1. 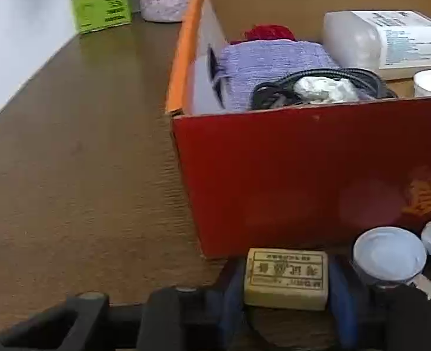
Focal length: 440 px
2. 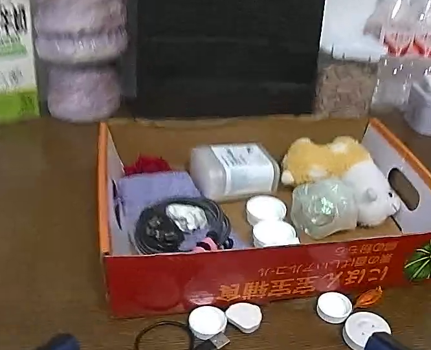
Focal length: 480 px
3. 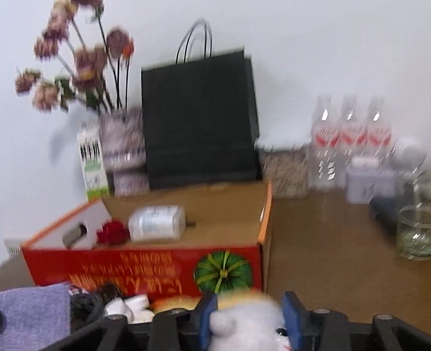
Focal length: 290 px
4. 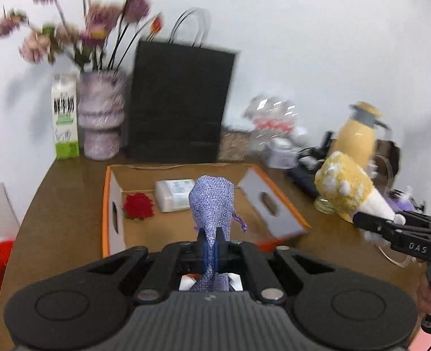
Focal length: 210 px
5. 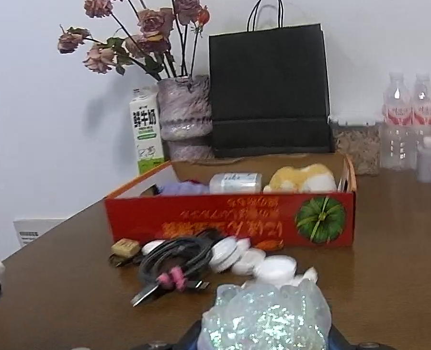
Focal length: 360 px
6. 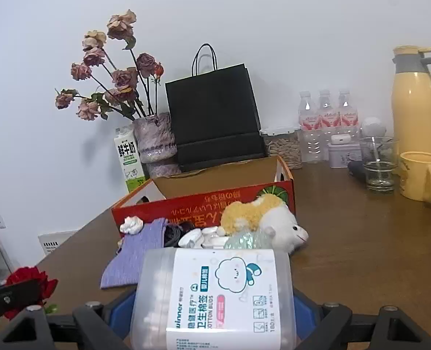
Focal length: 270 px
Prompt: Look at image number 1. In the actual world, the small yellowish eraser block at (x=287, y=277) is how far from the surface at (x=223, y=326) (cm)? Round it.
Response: 6 centimetres.

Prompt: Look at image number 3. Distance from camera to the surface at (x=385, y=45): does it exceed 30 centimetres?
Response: Yes.

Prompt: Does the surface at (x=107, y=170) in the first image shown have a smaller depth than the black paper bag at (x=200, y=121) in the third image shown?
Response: Yes.

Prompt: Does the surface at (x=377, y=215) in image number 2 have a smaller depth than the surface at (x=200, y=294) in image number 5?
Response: No.

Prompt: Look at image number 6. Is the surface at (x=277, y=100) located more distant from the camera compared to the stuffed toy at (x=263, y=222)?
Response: Yes.

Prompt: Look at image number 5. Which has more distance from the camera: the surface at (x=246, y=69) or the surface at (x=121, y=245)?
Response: The surface at (x=246, y=69).

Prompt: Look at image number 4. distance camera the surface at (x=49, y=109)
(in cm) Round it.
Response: 48 centimetres.

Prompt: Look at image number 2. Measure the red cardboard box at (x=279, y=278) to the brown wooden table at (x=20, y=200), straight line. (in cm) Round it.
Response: 31 centimetres.

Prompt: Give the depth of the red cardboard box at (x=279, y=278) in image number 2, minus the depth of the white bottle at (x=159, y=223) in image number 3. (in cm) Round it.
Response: -6 centimetres.

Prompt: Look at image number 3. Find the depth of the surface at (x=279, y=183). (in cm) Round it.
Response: 61 centimetres.

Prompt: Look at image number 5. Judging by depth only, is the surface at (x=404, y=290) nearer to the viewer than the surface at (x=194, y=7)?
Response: Yes.

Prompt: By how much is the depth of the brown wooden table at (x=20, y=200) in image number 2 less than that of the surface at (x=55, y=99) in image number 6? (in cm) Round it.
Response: 51 centimetres.

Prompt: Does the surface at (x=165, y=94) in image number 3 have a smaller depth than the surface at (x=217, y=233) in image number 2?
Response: No.

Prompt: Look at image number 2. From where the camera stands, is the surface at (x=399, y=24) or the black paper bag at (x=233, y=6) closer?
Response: The black paper bag at (x=233, y=6).

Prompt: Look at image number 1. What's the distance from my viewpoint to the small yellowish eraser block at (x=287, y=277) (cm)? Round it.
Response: 16 centimetres.

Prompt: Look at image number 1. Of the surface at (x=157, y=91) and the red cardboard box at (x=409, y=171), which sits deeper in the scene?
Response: The surface at (x=157, y=91).

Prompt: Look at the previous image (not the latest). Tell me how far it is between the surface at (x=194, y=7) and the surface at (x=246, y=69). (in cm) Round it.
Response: 18 centimetres.

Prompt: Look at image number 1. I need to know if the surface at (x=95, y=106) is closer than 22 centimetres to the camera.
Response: No.

